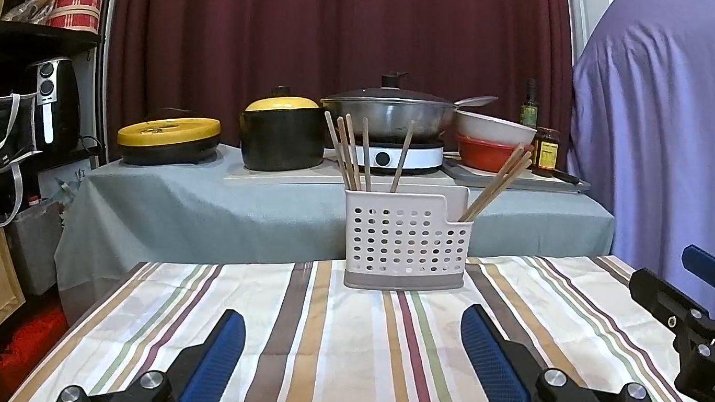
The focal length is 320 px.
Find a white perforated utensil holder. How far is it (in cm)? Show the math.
Pixel: (404, 241)
Opposite edges: (346, 236), (469, 239)
Span in pixels = sqrt((469 - 346)**2 + (239 - 236)**2) = 123 px
Real span ~ 18.0 cm
Depth = focal length * real span / span in pixels = 320 * 18.0 / 123 = 46.8 cm
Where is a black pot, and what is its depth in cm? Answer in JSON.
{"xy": [283, 130], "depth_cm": 68.5}
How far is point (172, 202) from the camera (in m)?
0.608
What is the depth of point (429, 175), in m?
0.709
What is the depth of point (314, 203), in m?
0.623
